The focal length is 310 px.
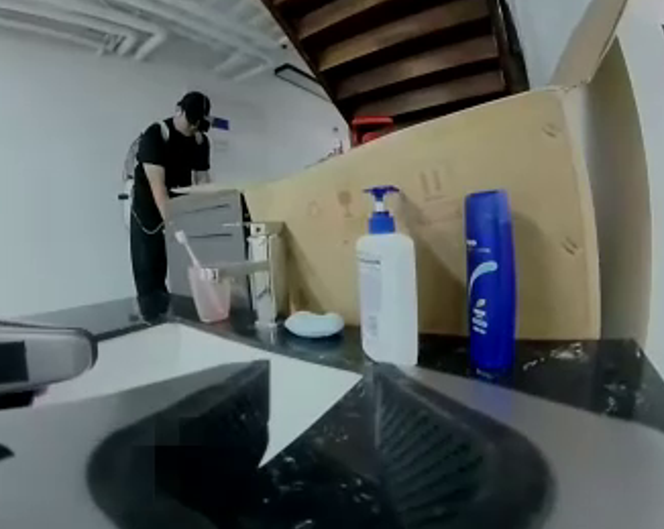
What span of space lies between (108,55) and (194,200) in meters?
2.102

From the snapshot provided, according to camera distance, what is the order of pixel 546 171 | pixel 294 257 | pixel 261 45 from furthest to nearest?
pixel 261 45
pixel 294 257
pixel 546 171

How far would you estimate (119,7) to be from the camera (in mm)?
1458

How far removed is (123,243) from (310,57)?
1.965 metres

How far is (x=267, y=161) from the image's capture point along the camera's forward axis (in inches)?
128.09

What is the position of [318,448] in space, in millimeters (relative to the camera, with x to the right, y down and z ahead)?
(-9, 141, 223)

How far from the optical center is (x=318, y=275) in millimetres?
500

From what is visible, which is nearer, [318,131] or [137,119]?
[137,119]

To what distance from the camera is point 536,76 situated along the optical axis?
4.612ft

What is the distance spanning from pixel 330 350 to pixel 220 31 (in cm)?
276.8

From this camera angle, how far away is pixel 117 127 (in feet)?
6.381

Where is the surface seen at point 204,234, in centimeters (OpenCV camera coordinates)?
(-43.7, -9.4, 100.7)

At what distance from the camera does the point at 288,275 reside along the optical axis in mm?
535

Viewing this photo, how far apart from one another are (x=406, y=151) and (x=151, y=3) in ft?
8.019

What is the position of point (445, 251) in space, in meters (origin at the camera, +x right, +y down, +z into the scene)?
(0.136, -0.014, 0.362)

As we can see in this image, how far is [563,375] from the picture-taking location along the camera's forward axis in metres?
0.258

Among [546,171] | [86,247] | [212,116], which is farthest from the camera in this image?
[212,116]

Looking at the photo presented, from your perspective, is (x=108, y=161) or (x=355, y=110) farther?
(x=355, y=110)

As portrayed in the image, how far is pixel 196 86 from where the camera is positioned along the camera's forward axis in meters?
2.467

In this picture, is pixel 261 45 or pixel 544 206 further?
pixel 261 45

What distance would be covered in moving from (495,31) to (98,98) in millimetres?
2843

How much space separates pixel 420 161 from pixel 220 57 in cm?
318.9

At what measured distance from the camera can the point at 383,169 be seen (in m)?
0.368
